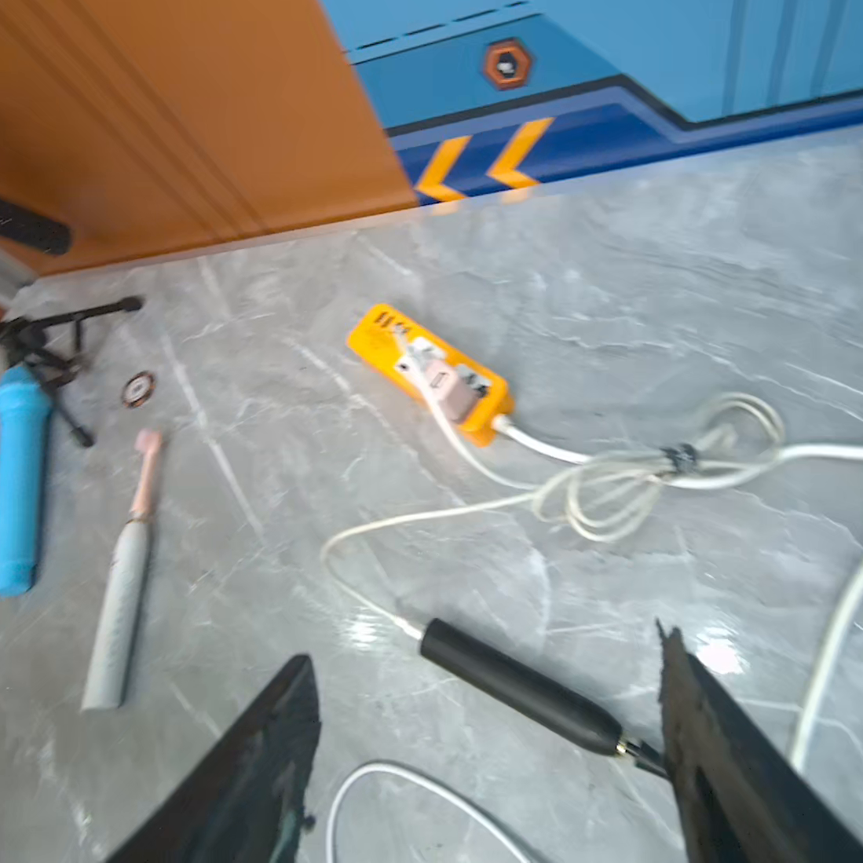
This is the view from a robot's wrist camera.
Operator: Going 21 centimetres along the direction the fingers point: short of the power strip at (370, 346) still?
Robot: yes
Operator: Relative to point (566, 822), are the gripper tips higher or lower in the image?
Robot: higher
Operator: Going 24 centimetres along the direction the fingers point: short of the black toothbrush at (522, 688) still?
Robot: no
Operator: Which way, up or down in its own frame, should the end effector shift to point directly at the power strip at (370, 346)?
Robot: down
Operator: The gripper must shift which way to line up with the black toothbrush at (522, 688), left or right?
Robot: right
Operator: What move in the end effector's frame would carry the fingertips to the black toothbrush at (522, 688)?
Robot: right: 1.7 centimetres / down: 21.8 centimetres / forward: 15.2 centimetres
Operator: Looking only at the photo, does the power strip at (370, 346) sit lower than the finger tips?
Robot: no
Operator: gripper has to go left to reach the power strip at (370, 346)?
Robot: yes
